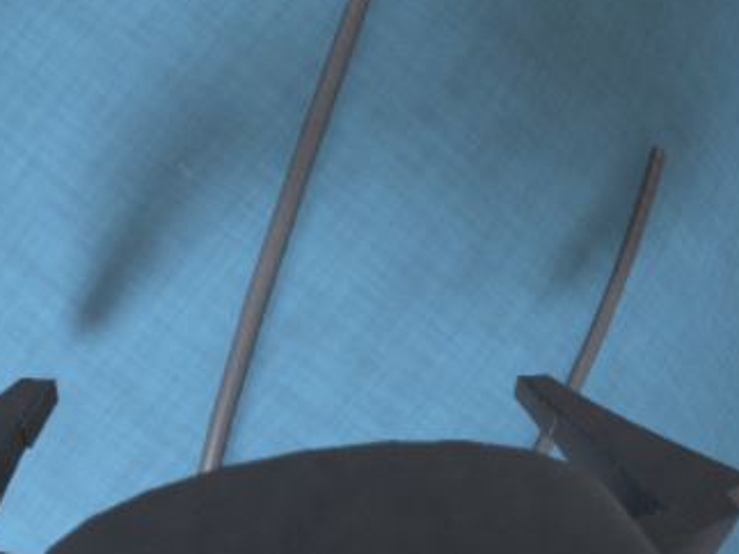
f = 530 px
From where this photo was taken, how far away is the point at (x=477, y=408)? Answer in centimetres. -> Roughly 13.2 cm.
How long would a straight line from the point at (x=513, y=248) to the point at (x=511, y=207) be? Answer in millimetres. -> Roughly 10 mm.
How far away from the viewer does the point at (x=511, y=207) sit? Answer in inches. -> Roughly 5.1 in.
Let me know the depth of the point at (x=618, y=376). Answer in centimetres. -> Roughly 14.5 cm.
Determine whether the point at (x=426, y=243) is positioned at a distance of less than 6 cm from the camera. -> Nope.
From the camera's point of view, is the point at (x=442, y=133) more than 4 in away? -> Yep.
